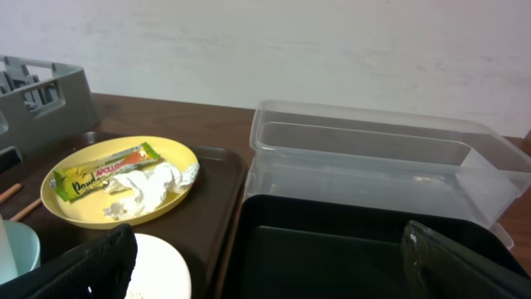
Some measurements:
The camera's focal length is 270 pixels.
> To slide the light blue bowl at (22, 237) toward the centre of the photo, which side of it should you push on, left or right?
Left
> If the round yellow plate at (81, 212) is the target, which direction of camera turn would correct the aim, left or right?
Left
